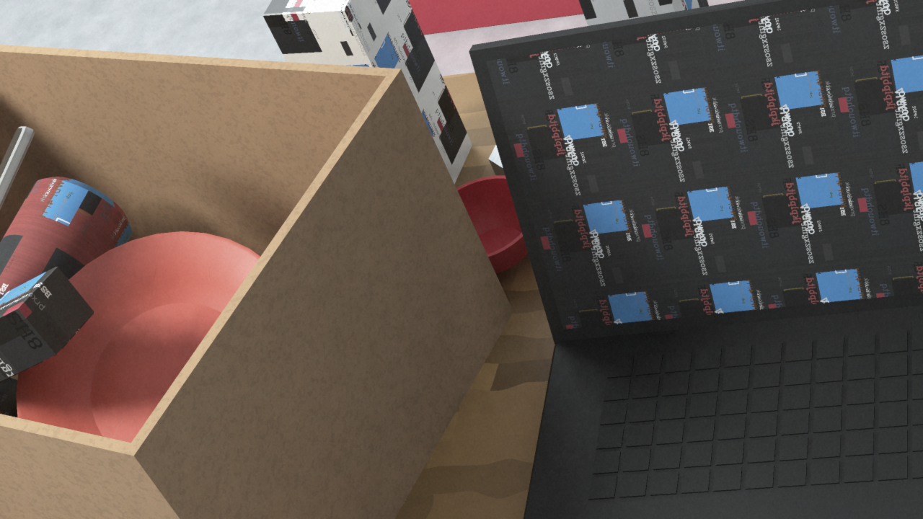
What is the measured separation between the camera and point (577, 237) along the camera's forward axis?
43.82 inches

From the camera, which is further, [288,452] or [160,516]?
[288,452]

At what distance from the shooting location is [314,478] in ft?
3.40

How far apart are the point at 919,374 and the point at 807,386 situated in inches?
2.61

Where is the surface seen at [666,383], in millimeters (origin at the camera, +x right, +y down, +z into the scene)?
(128, 77, 1099)

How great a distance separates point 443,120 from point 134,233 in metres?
0.26

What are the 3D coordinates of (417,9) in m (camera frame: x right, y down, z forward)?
(-0.074, -0.424, 2.989)

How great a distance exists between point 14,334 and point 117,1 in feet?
8.17

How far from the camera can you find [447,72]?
2934mm

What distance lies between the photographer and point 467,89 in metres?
1.41

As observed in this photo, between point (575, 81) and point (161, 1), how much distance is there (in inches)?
97.43

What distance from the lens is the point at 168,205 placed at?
1.30m

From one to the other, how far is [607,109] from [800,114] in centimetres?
11.4

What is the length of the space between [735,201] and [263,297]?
29.7cm

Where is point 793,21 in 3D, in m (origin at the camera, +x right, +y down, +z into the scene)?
(0.189, -0.135, 1.004)

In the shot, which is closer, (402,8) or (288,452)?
(288,452)

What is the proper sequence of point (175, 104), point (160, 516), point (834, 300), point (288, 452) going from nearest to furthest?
point (160, 516) → point (288, 452) → point (834, 300) → point (175, 104)

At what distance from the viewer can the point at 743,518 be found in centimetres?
100.9

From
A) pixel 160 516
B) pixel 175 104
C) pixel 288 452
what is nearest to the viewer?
pixel 160 516

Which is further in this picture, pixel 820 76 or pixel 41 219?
pixel 41 219

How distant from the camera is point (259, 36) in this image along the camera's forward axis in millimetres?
3208

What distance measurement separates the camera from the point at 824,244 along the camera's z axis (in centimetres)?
107.1

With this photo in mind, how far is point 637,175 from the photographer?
108.0 cm
